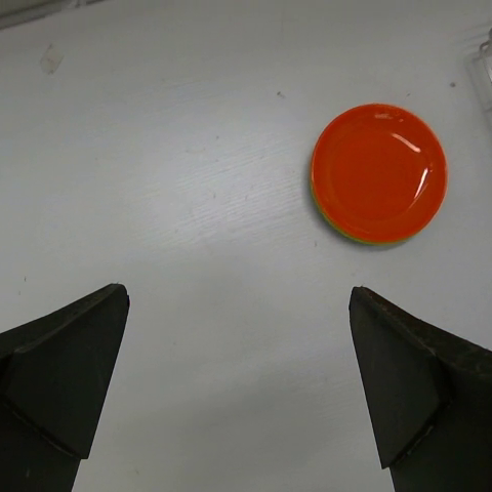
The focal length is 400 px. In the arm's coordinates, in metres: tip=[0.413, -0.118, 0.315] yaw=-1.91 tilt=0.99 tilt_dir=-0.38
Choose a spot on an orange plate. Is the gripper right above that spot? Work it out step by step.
Orange plate: at (377, 166)
Going straight down, the gripper lands at: (230, 292)
Gap right in the image ≈ 0.164 m
Gap up in the image ≈ 0.140 m
Image right, in the arm's axes = (cos(yaw), sin(yaw)) = (cos(-1.91), sin(-1.91)) = (-0.333, -0.943)
Image up, in the arm's axes = (-sin(yaw), cos(yaw)) = (0.943, -0.333)
Move = gap right × image right + gap up × image up = 0.164 × (-0.333, -0.943) + 0.140 × (0.943, -0.333) = (0.077, -0.201) m
New position = tip + move = (0.413, -0.118) + (0.077, -0.201) = (0.490, -0.319) m
Distance to move = √(0.077² + (-0.201)²) = 0.215 m
Lined up (within 0.02 m)? 0.215 ≥ 0.02, so no
